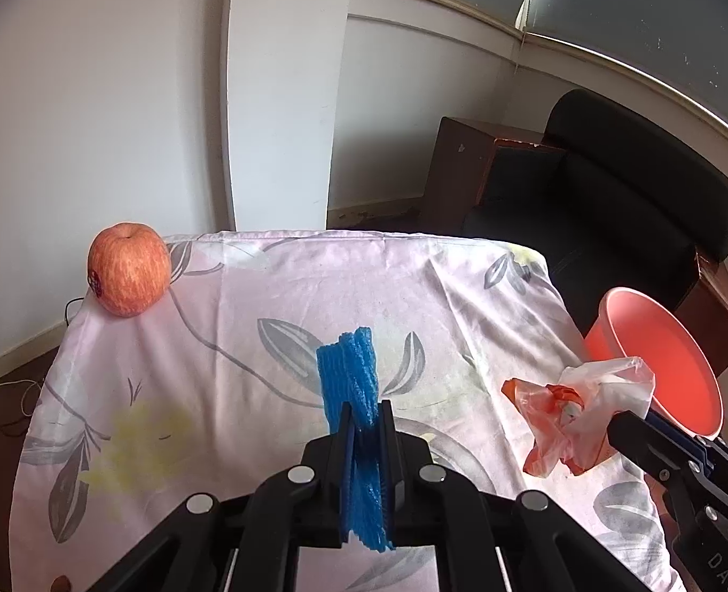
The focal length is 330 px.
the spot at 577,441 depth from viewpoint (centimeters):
11.6
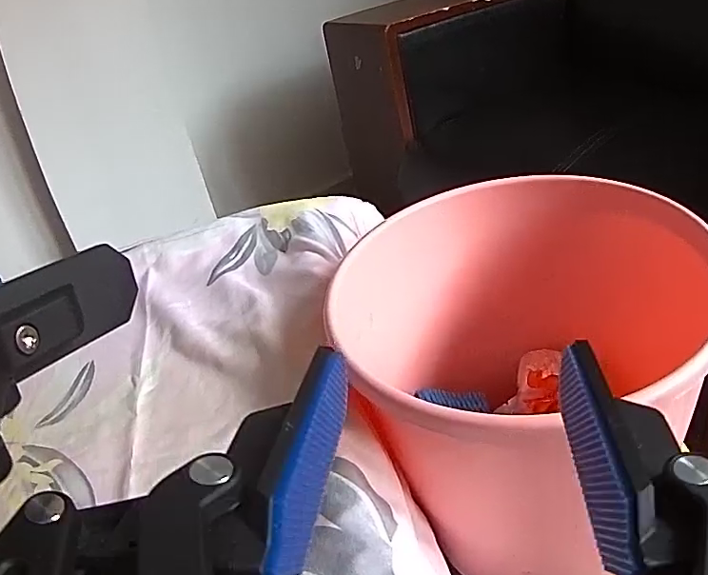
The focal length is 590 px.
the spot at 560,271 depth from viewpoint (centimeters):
40.0
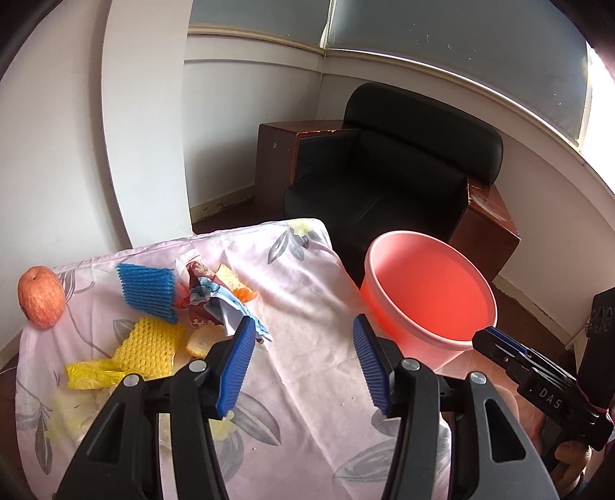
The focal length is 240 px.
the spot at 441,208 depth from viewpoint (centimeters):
86.2
